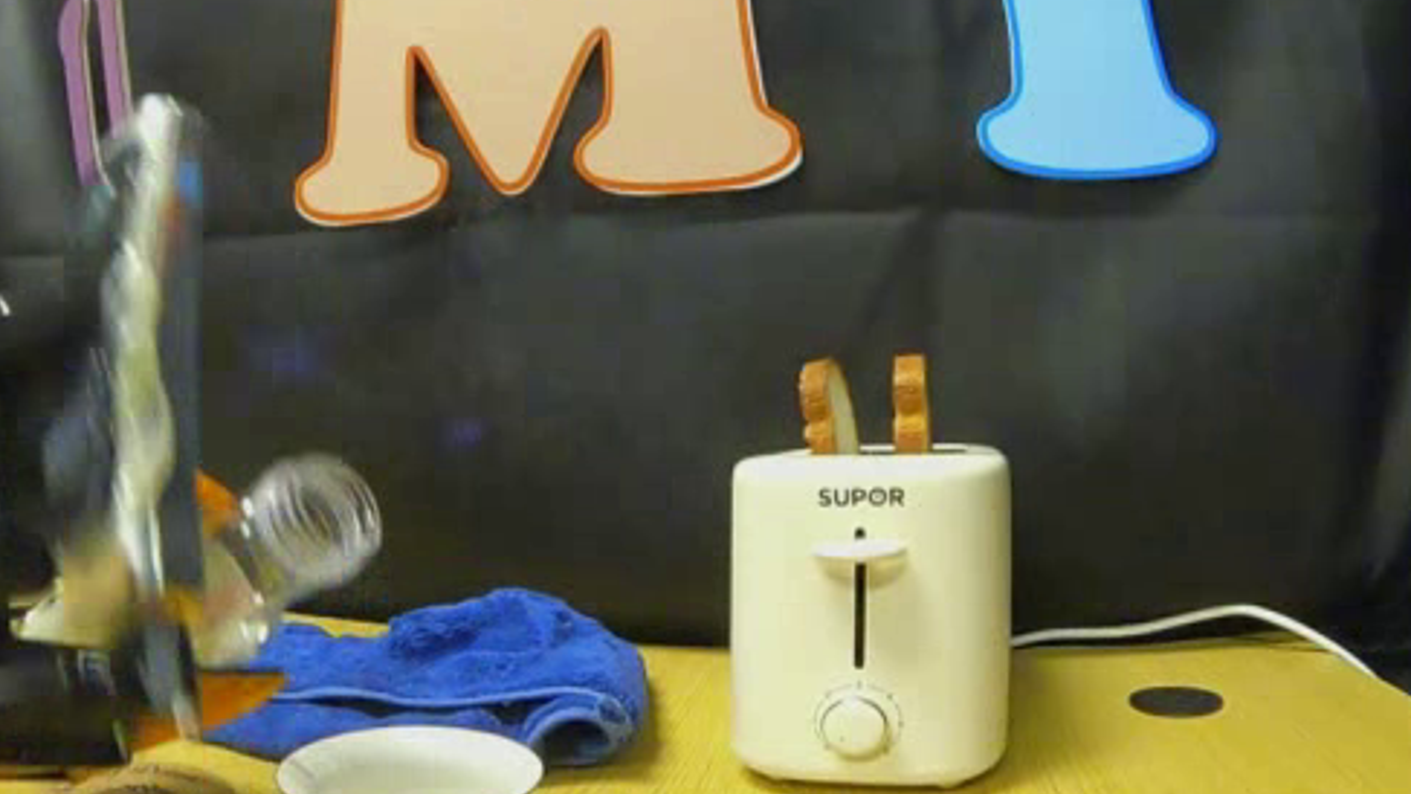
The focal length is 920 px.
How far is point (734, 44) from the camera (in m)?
0.595
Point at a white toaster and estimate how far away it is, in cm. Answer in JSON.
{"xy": [873, 528], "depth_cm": 38.0}
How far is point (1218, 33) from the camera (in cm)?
52.8
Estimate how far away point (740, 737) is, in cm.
41.8
